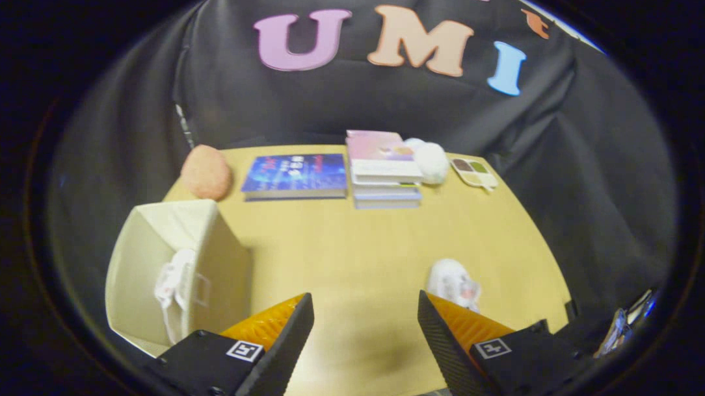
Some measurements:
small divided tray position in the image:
(474, 172)
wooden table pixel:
(365, 249)
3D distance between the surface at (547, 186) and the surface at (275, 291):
116cm
